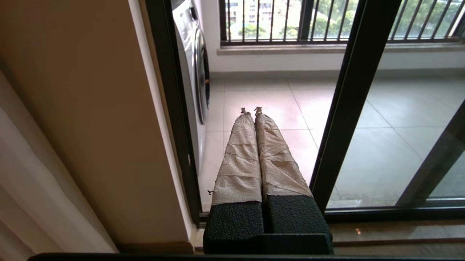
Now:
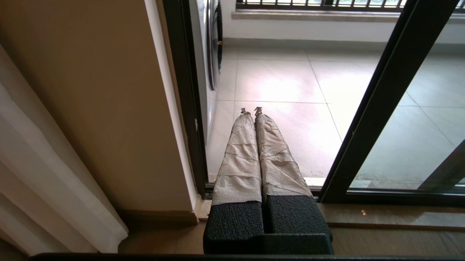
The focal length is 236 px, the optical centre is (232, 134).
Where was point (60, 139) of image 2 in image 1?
[65, 180]
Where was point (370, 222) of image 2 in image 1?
[354, 240]
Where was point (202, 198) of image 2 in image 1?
[197, 227]
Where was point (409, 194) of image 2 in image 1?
[388, 210]
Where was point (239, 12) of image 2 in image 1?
[224, 48]
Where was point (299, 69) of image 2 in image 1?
[282, 98]
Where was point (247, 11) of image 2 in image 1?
[231, 48]
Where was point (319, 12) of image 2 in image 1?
[296, 46]
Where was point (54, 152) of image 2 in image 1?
[60, 192]
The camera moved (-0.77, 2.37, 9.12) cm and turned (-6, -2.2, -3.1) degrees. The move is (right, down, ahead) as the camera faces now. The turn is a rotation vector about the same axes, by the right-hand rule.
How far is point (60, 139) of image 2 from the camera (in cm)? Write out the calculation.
Match in image 1: (65, 180)
Lens distortion: small
Corrected for the turn = (65, 180) rotated by (6, 2.2, 3.1) degrees = (79, 145)
Parallax in x = 79 - 60 = 19 px
Pixels from centre = 79 - 232 = -153 px
Depth = (focal length × move right - pixels from centre × move ahead) / parallax = (236 × (-0.77) - (-153) × 9.12) / 19 = (-181.72 - (-1395.36)) / 19 = 1213.64 / 19 = 63.9 cm
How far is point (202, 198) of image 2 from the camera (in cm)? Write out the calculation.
Match in image 1: (197, 227)
Lens distortion: small
Corrected for the turn = (197, 227) rotated by (6, 2.2, 3.1) degrees = (203, 197)
Parallax in x = 203 - 202 = 1 px, too small to triangulate
Estimated depth ≈ 101.6 cm
